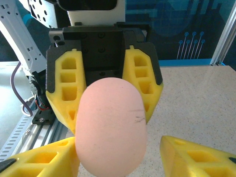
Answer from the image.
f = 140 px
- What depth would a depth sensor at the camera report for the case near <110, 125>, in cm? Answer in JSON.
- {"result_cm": 7.7}
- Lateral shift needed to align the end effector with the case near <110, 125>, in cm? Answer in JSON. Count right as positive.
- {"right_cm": -0.5}
